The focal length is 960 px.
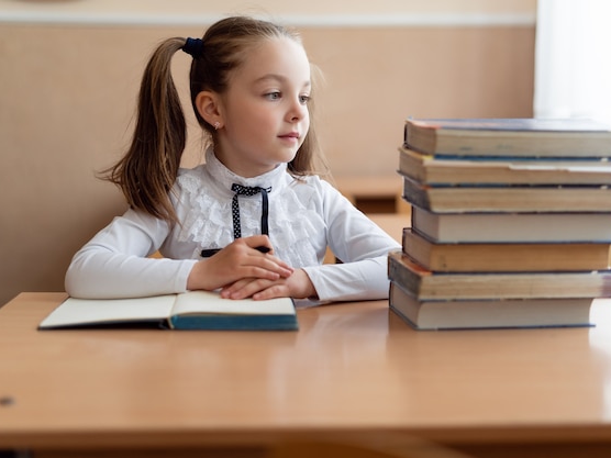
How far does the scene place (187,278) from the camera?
1.48m

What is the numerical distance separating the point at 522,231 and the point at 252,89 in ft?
2.41

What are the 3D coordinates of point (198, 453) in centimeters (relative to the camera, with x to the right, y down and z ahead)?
(-11, 24, 101)

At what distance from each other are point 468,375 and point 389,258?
36 cm

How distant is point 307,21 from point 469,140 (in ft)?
10.0

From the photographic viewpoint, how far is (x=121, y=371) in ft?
3.65

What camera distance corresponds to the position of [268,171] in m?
1.91

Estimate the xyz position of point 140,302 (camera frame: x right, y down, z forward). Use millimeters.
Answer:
(-248, 110, 1437)

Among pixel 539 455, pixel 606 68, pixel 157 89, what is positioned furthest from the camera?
pixel 606 68

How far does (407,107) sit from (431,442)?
3.45 m

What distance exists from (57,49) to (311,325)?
3.20 meters

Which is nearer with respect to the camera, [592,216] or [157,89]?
[592,216]

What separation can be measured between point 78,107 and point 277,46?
2608mm

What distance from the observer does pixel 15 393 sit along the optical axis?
3.35 feet

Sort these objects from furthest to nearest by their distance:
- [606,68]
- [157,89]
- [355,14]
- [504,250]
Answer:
[355,14] > [606,68] > [157,89] > [504,250]

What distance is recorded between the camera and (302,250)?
1.88 metres

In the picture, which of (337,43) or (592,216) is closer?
(592,216)

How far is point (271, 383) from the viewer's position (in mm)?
1065

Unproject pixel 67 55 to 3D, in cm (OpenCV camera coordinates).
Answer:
(-105, -76, 421)

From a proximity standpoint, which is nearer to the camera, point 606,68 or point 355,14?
point 606,68

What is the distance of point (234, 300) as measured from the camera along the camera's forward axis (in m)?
1.41

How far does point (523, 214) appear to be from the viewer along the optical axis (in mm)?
1293

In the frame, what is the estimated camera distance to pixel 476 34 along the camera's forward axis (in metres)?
4.22
